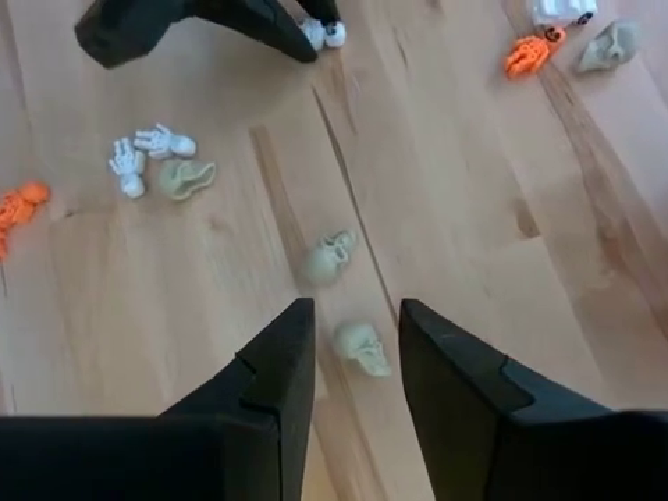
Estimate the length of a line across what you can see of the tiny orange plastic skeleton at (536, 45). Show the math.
Physical size ≈ 3.5 cm
Opposite edges: (507, 75), (554, 28)
Size in pixels = √((554 − 507)² + (75 − 28)²) = 66 px
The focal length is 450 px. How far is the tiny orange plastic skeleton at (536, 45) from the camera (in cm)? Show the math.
Depth = focal length × physical size / size in pixels = 450 × 3.5 / 66 = 23.9 cm
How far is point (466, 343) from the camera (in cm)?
8.1
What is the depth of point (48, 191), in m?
0.271
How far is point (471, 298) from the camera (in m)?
0.233
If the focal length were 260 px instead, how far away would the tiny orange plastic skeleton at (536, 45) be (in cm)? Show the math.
Depth = focal length × physical size / size in pixels = 260 × 3.5 / 66 = 13.8 cm
